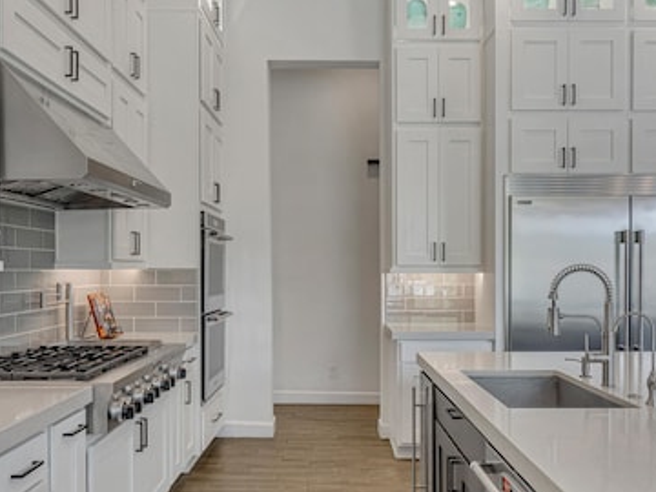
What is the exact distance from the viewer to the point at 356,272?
6322 mm

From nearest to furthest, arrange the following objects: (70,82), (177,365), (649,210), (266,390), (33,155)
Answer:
1. (33,155)
2. (70,82)
3. (177,365)
4. (649,210)
5. (266,390)

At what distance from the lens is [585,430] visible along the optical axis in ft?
4.93

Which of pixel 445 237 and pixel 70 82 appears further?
pixel 445 237

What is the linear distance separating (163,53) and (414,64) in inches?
67.4

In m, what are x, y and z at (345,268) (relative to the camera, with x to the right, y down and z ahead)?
(0.17, 0.23, 6.33)

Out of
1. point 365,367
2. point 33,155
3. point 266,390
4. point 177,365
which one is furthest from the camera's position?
point 365,367

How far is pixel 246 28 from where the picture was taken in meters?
5.00

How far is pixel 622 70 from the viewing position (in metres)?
4.28

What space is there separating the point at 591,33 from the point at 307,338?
11.7 feet

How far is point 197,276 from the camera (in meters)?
3.90

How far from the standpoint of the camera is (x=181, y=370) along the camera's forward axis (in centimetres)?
344

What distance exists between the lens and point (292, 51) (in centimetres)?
499

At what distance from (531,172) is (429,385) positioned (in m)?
2.00

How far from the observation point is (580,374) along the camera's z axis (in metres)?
2.37

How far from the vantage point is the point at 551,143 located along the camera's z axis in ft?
14.0

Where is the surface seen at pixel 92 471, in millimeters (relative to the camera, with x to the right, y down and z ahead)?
(-797, 762, 2179)

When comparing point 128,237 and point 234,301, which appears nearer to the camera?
point 128,237

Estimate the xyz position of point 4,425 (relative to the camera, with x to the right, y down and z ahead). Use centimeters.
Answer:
(-80, 45, 161)

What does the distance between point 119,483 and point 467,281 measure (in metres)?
3.16

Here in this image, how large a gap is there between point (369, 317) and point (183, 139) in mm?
2999

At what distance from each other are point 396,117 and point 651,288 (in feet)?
6.57
